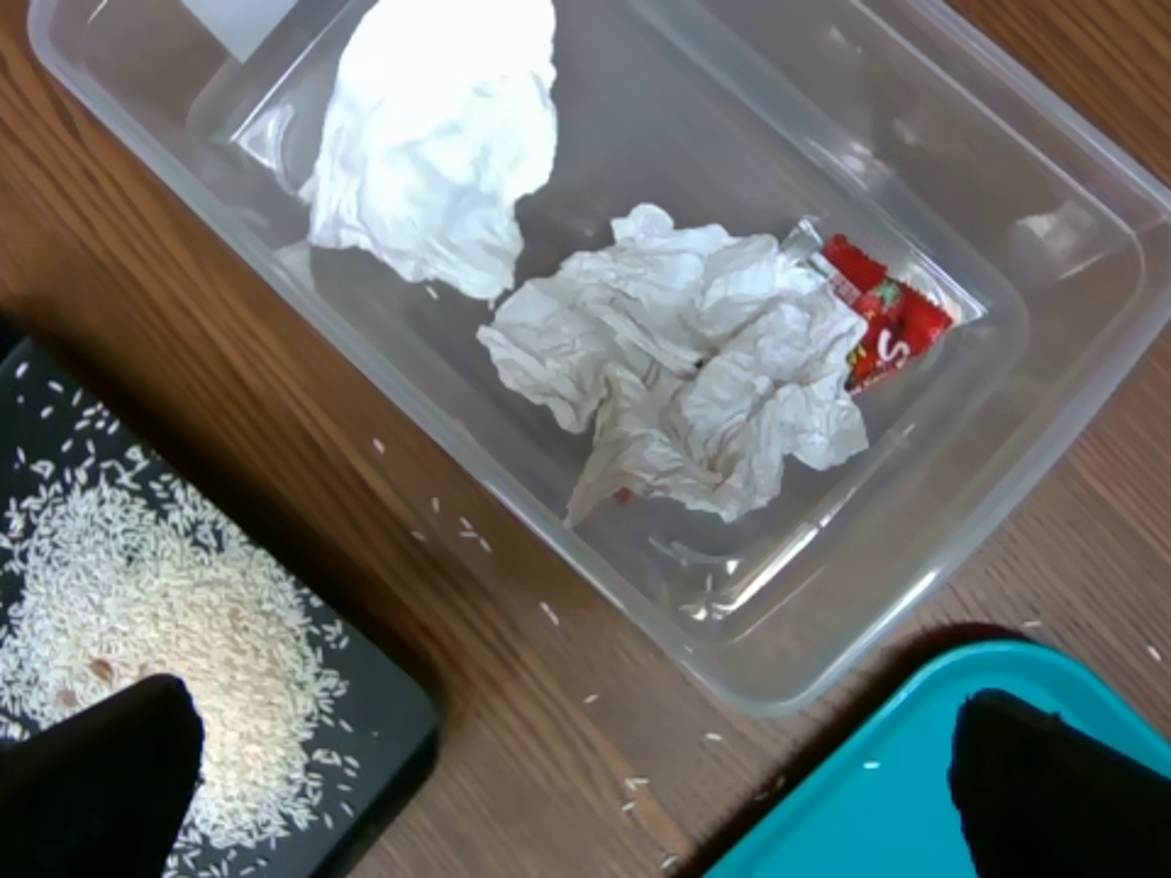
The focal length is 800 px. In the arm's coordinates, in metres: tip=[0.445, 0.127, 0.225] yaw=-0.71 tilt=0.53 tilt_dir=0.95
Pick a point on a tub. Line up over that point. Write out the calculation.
Tub: pixel (1064, 181)
Where the gripper would land: (598, 594)
Error right in the picture ≈ 0.135 m
Error up in the picture ≈ 0.120 m
Picture right, in the arm's axes = (cos(yaw), sin(yaw)) = (cos(-0.71), sin(-0.71)) = (0.758, -0.652)
Picture up, in the arm's axes = (-sin(yaw), cos(yaw)) = (0.652, 0.758)
Move = error right * picture right + error up * picture up = 0.135 * (0.758, -0.652) + 0.120 * (0.652, 0.758) = (0.181, 0.003) m
New position = tip + move = (0.445, 0.127) + (0.181, 0.003) = (0.626, 0.130) m
Distance to move = sqrt(0.181^2 + 0.003^2) = 0.181 m
Lined up already (within 0.02 m)? 0.181 >= 0.02, so no
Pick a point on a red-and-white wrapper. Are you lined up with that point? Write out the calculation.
Red-and-white wrapper: pixel (886, 308)
Where the gripper would land: (598, 594)
Error right in the picture ≈ 0.099 m
Error up in the picture ≈ 0.094 m
Picture right, in the arm's axes = (cos(yaw), sin(yaw)) = (cos(-0.71), sin(-0.71)) = (0.758, -0.652)
Picture up, in the arm's axes = (-sin(yaw), cos(yaw)) = (0.652, 0.758)
Move = error right * picture right + error up * picture up = 0.099 * (0.758, -0.652) + 0.094 * (0.652, 0.758) = (0.136, 0.007) m
New position = tip + move = (0.445, 0.127) + (0.136, 0.007) = (0.581, 0.134) m
Distance to move = sqrt(0.136^2 + 0.007^2) = 0.136 m
Lined up (within 0.02 m)? 0.136 >= 0.02, so no
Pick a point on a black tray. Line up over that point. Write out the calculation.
Black tray: pixel (369, 703)
Where the gripper would land: (598, 594)
Error right in the picture ≈ -0.096 m
Error up in the picture ≈ -0.059 m
Picture right, in the arm's axes = (cos(yaw), sin(yaw)) = (cos(-0.71), sin(-0.71)) = (0.758, -0.652)
Picture up, in the arm's axes = (-sin(yaw), cos(yaw)) = (0.652, 0.758)
Move = error right * picture right + error up * picture up = -0.096 * (0.758, -0.652) + (-0.059) * (0.652, 0.758) = (-0.111, 0.018) m
New position = tip + move = (0.445, 0.127) + (-0.111, 0.018) = (0.334, 0.145) m
Distance to move = sqrt((-0.111)^2 + 0.018^2) = 0.112 m
Lined up already (within 0.02 m)? 0.112 >= 0.02, so no
